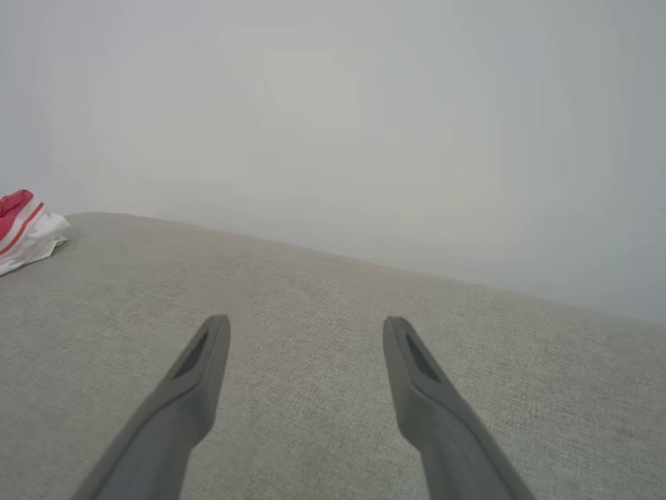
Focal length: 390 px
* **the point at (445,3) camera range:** 14.2 inches
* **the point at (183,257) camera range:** 14.9 inches
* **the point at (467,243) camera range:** 18.5 inches
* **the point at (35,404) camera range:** 8.9 inches
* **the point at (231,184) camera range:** 22.7 inches
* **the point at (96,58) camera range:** 22.3 inches
